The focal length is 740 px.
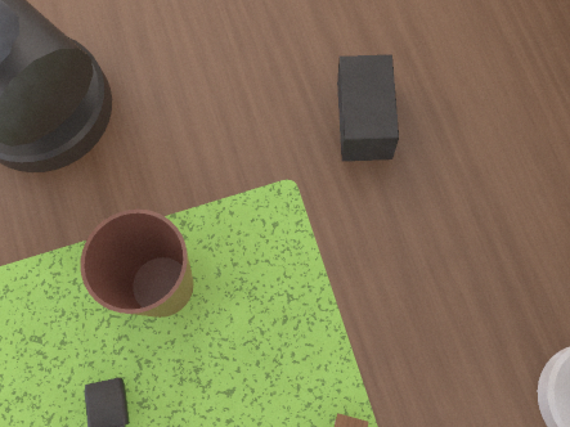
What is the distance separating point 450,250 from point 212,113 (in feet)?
0.810

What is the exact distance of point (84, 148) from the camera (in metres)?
0.659

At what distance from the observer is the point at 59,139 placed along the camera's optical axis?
0.640m

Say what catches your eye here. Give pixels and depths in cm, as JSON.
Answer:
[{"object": "plug", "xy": [107, 409], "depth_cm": 60.2}, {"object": "box", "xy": [367, 107], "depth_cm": 61.6}, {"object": "cup", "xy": [138, 265], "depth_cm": 63.1}]

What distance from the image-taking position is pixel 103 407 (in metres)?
0.603

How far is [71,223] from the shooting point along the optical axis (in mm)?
656

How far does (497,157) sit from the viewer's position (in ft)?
2.159

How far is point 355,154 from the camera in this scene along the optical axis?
0.646 metres

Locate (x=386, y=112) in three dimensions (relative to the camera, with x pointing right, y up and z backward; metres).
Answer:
(0.085, 0.085, -0.614)

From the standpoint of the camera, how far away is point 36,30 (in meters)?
0.553

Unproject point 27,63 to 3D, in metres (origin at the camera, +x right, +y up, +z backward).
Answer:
(-0.183, 0.107, -0.536)

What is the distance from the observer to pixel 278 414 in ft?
1.984
